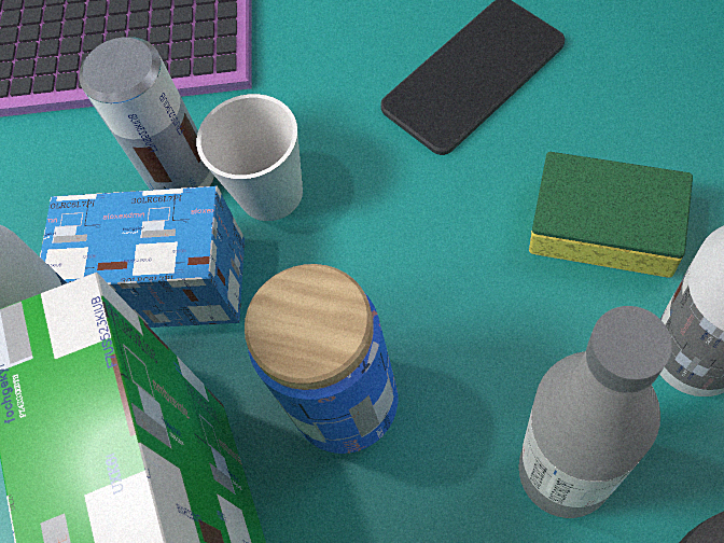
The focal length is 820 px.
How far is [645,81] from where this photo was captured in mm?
635

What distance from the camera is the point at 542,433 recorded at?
0.388 m

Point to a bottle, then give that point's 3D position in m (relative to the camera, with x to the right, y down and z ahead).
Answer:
(595, 415), at (0.101, 0.063, 0.350)

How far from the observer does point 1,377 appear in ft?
1.160

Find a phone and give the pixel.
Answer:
[472,75]

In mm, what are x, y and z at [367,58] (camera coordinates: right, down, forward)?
(5, -176, 677)

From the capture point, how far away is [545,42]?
653mm

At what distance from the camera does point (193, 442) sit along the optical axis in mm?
427

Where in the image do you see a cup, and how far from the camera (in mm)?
[252, 149], 617 mm

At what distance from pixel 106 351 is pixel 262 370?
0.092m

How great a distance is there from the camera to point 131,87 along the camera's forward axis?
51.7cm

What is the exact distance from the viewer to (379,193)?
619 millimetres

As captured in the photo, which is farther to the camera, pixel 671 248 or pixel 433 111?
pixel 433 111

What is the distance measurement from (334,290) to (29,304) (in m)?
0.144

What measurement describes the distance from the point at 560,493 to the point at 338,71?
1.279ft

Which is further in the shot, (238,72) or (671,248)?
(238,72)

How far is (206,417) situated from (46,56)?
38.2 cm

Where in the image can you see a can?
[144,113]

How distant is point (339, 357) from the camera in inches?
16.07

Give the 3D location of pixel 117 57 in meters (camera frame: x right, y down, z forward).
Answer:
(-0.156, -0.137, 0.529)

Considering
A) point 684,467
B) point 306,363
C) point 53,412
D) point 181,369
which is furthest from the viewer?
point 684,467
